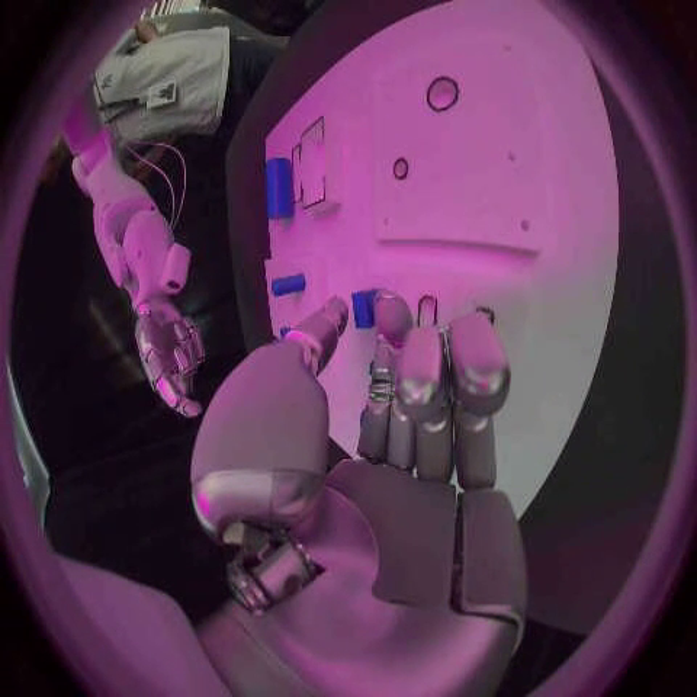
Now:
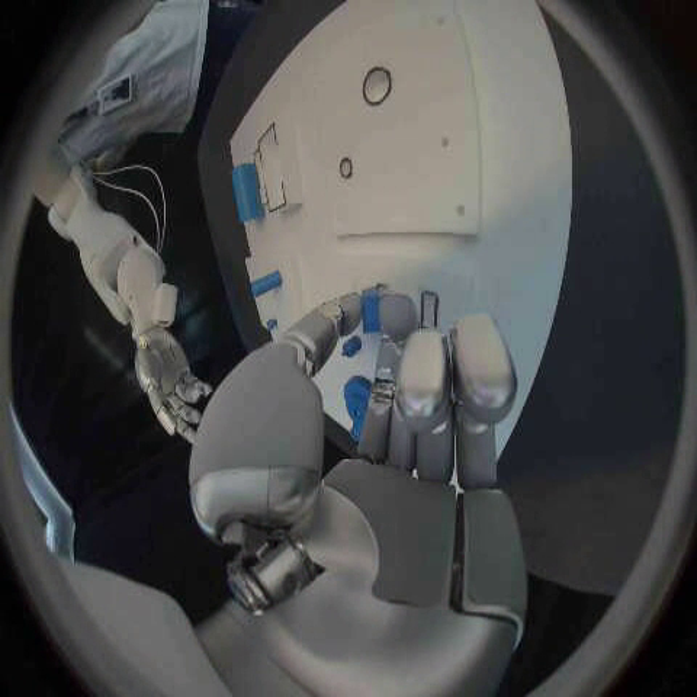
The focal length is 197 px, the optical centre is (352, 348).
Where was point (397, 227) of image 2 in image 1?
[454, 235]
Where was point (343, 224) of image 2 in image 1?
[390, 226]
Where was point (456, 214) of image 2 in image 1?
[521, 228]
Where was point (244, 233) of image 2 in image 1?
[268, 232]
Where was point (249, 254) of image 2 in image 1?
[269, 256]
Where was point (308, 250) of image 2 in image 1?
[341, 254]
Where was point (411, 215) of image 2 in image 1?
[471, 224]
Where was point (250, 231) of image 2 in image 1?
[275, 230]
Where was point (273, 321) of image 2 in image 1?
[287, 328]
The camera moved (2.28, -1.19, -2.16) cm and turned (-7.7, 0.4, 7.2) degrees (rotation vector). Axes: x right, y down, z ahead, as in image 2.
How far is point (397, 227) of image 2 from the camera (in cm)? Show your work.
Same point in image 1: (454, 235)
Lens distortion: too large to triangulate
Estimated depth ≈ 11.1 cm
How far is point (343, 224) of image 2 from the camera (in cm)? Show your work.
Same point in image 1: (390, 226)
Lens distortion: too large to triangulate
Estimated depth ≈ 13.7 cm
